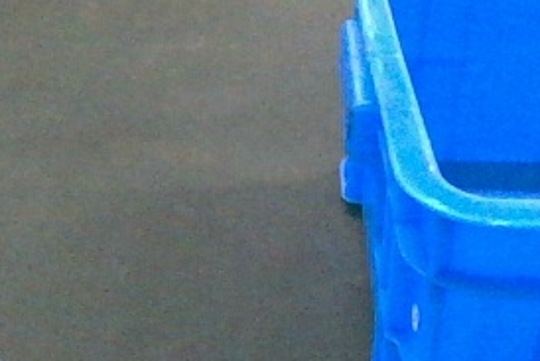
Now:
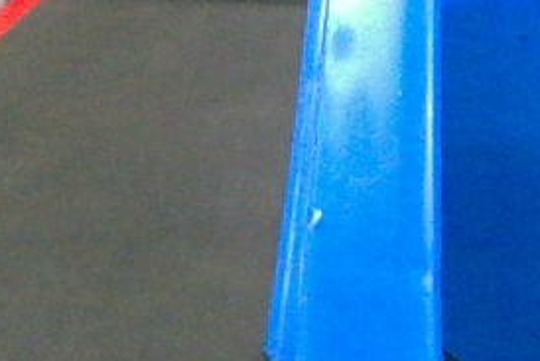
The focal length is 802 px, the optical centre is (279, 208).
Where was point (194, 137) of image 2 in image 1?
[131, 65]
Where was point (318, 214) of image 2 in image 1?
moved
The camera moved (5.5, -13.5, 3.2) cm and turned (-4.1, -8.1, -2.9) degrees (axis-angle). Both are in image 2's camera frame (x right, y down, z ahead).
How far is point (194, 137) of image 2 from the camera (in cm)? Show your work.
In image 1: (131, 65)
Lens distortion: small
Corrected for the turn = (131, 65) rotated by (4.1, 8.1, 2.9) degrees = (253, 3)
Shift in y = 3 - 137 = -134 px
Pixels from centre = 3 - 208 = -205 px
Depth = (focal length × move down - pixels from centre × move ahead) / shift = (802 × (-13.5) - (-205) × 3.2) / (-134) = (-10827 - (-656)) / (-134) = -10171 / (-134) = 75.9 cm
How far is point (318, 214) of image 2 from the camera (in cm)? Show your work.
In image 1: it moved, so can't triangulate
Estimated depth ≈ 8.7 cm
